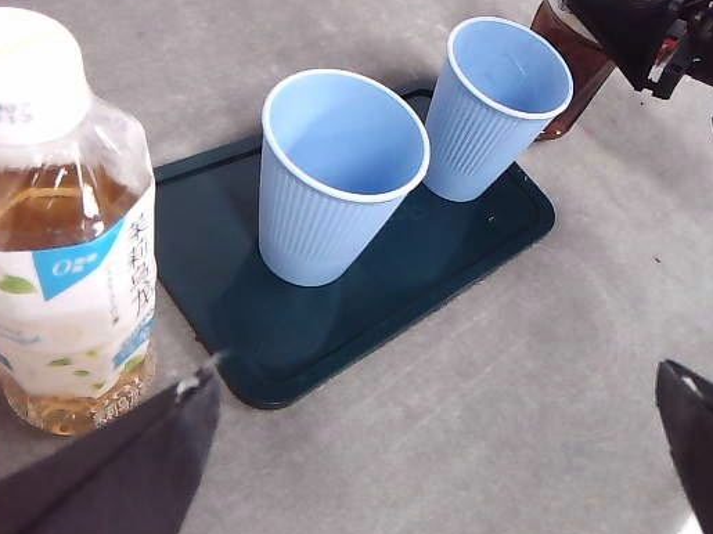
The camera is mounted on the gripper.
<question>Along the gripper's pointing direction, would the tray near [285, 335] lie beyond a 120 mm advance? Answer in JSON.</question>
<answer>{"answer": true}</answer>
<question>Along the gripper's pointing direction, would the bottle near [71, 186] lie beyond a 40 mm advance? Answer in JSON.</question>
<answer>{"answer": true}</answer>
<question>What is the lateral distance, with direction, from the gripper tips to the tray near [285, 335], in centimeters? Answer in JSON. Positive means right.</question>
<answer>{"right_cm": -8.8}</answer>
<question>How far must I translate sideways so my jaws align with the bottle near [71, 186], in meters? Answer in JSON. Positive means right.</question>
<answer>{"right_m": -0.098}</answer>
